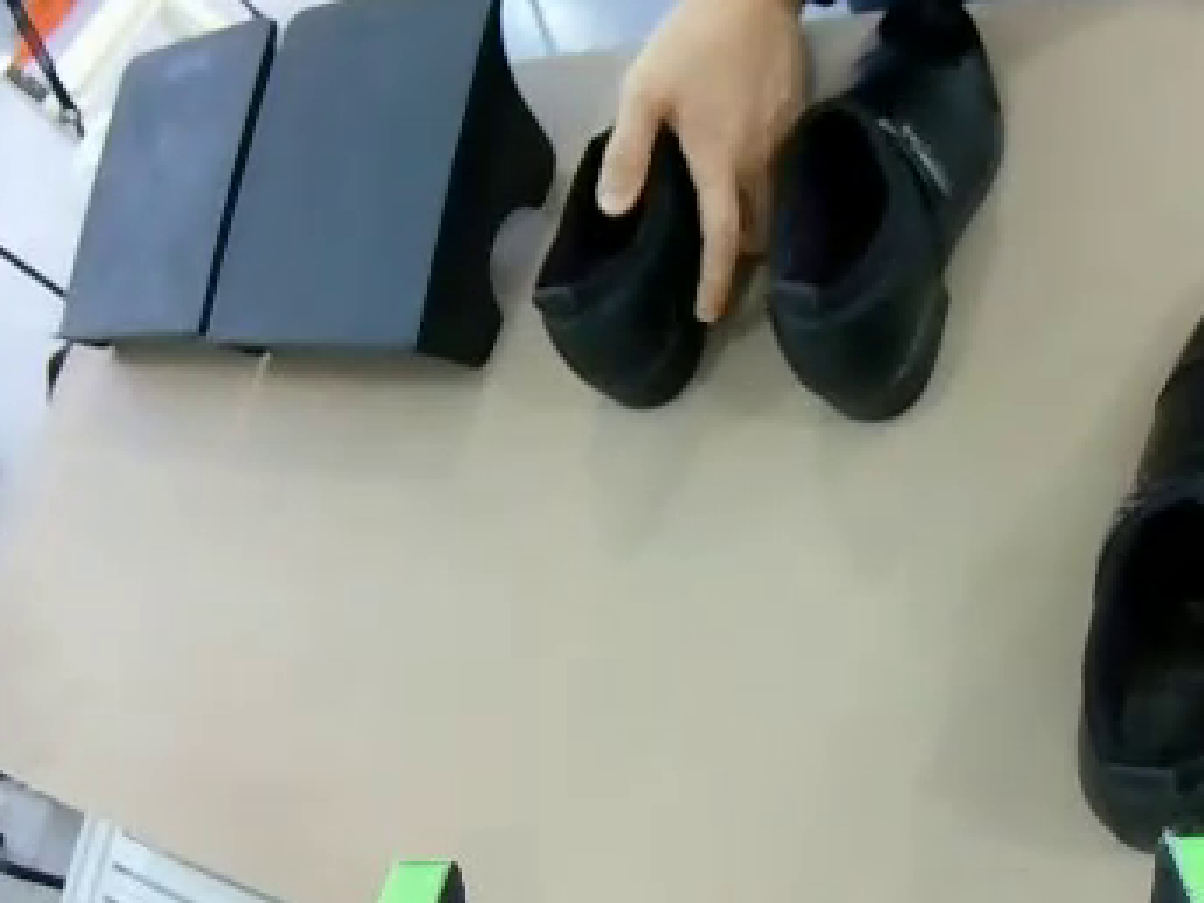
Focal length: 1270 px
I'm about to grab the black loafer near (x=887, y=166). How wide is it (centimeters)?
around 10 cm
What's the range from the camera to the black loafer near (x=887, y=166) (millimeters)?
around 578 mm
